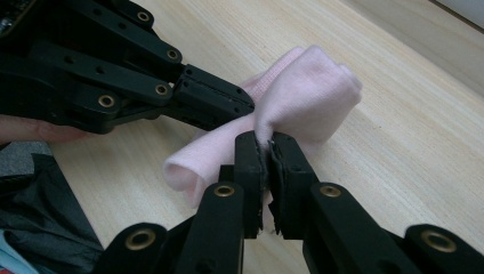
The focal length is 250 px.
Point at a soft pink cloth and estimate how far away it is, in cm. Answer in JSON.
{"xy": [305, 94], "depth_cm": 8.6}
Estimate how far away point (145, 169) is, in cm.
14.8
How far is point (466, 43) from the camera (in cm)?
16.0
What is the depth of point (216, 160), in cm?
9.3
